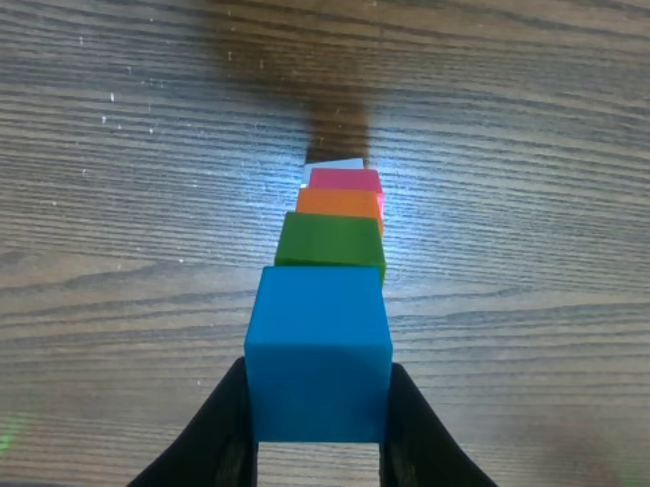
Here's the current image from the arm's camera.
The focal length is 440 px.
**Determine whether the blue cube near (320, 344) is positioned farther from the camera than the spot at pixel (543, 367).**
no

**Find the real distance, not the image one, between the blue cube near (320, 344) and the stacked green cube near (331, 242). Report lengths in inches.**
1.5 inches

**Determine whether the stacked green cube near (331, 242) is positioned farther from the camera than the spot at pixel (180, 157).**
no

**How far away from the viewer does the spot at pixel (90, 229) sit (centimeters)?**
21.2 centimeters

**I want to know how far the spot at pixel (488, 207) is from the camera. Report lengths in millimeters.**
204 millimeters

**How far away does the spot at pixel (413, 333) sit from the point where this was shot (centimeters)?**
23.7 centimeters

